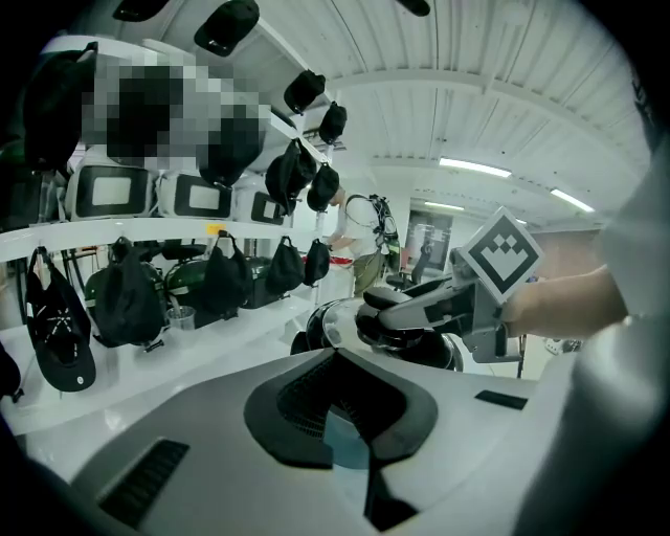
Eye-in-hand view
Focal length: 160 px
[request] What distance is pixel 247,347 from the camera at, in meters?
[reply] Approximately 0.546 m.
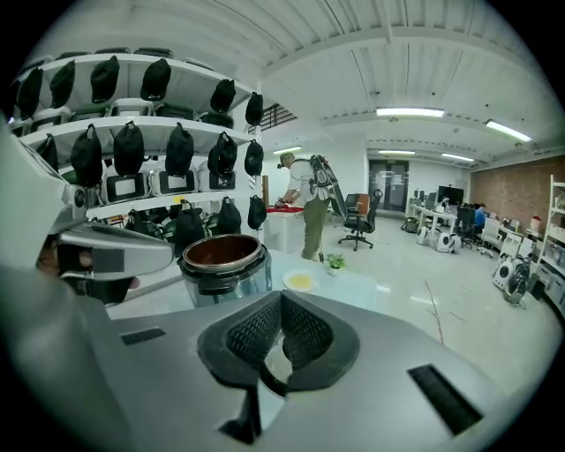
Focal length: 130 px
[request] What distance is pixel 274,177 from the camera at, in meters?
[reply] Approximately 4.973 m.
